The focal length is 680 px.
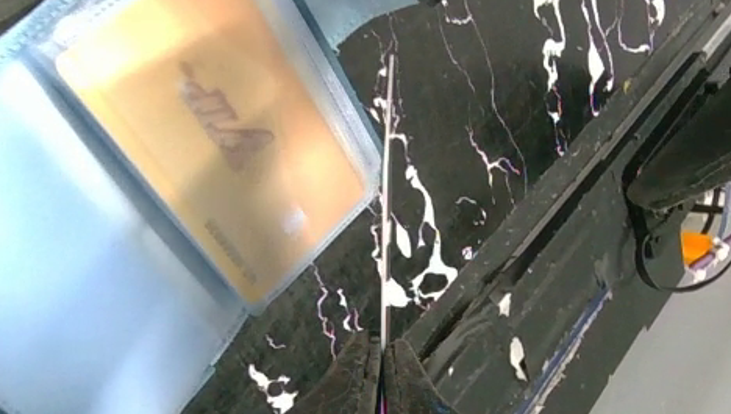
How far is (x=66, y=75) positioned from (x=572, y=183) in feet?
0.884

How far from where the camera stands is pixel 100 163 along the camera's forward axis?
17.3cm

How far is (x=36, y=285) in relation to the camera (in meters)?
0.156

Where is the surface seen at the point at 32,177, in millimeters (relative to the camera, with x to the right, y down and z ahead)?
(-76, -7, 158)

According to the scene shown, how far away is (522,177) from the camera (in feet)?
1.063

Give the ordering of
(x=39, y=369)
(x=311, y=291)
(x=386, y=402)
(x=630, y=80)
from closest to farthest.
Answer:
(x=386, y=402) → (x=39, y=369) → (x=311, y=291) → (x=630, y=80)

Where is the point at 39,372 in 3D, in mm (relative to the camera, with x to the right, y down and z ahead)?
(-75, 38, 154)

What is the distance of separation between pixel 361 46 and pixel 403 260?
84mm

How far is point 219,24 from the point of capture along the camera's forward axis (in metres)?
0.185

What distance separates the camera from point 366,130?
0.768 feet

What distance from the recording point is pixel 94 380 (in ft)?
0.543

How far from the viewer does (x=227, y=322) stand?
20.5 cm

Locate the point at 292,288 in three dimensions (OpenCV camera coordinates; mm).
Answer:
(-25, 28, 235)

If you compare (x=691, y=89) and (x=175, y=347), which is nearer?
(x=175, y=347)

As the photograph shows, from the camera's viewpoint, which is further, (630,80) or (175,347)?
(630,80)

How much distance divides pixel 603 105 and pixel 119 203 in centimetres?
28.0

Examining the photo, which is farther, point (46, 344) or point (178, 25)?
point (178, 25)

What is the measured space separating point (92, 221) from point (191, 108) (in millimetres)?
39

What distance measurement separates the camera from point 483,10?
0.293 meters

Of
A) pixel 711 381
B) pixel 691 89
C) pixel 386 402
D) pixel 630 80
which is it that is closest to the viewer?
pixel 386 402

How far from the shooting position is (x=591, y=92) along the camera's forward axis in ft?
1.184

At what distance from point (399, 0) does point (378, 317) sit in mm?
117

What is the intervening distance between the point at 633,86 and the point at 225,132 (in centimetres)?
28.5
